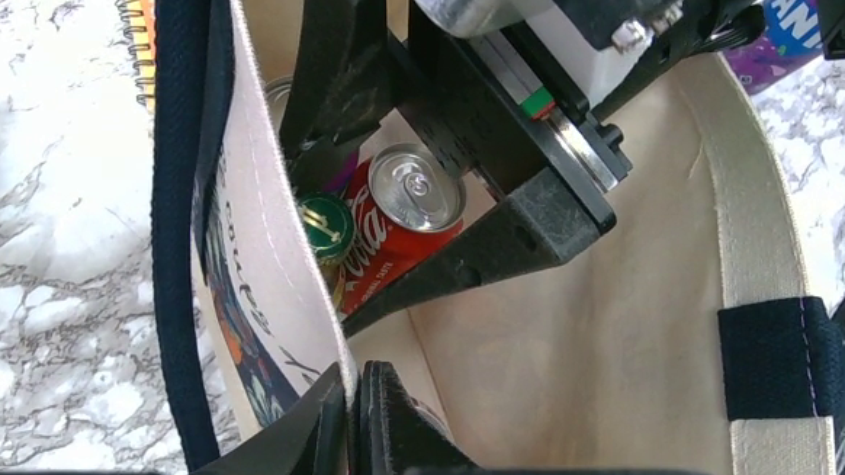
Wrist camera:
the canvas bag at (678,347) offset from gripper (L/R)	right: 127 millimetres
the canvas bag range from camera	231 millimetres
